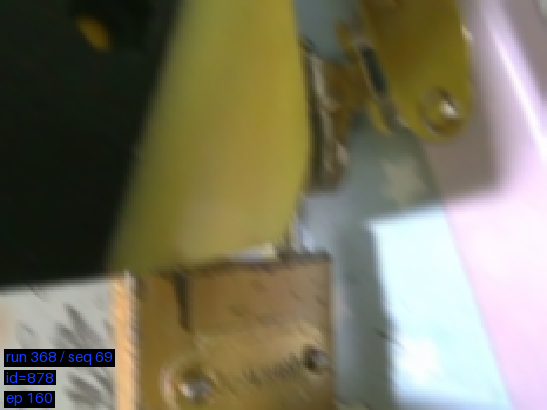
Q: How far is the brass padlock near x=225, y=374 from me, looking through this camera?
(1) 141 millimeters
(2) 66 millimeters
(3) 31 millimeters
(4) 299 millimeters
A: (2)
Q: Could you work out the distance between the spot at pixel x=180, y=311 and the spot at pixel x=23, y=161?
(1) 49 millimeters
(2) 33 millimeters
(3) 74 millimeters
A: (2)
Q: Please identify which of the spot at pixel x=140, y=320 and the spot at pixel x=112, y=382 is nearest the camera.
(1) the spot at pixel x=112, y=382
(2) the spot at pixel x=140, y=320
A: (2)
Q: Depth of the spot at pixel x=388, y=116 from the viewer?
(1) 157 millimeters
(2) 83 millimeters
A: (2)
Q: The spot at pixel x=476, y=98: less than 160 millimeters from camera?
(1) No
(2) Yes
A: (2)
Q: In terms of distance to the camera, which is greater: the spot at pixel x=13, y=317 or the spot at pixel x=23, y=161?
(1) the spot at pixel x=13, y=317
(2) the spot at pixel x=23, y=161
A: (1)
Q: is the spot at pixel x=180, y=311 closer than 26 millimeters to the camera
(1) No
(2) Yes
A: (1)
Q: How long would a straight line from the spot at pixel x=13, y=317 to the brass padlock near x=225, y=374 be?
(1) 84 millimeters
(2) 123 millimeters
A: (1)
